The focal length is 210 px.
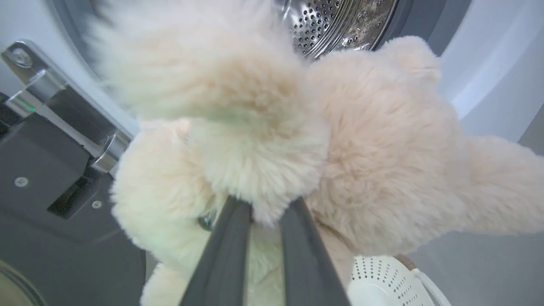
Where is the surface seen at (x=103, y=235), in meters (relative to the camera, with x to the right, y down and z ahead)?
(-0.161, 0.084, 0.196)

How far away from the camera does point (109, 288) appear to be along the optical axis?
209mm

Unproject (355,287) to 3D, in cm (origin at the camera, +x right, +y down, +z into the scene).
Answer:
(17.1, 27.6, 40.6)

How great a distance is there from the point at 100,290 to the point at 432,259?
21.29 inches

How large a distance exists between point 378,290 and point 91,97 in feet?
1.708

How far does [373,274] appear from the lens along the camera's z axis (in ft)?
1.250

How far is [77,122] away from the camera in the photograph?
0.178 m

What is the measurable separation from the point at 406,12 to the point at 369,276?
1.414 ft

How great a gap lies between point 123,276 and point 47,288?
65 millimetres

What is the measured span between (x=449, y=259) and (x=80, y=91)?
24.53 inches

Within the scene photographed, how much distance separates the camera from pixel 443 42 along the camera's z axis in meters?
0.194

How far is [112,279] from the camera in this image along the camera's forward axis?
21.1cm

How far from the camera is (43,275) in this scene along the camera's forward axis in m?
0.162

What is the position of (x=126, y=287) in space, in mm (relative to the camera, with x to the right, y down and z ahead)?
(-159, 153, 224)

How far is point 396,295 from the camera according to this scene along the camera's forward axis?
35.2 cm

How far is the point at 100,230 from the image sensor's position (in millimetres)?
194

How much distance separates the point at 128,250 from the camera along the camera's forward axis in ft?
0.718

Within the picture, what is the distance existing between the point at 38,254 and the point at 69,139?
0.098 metres
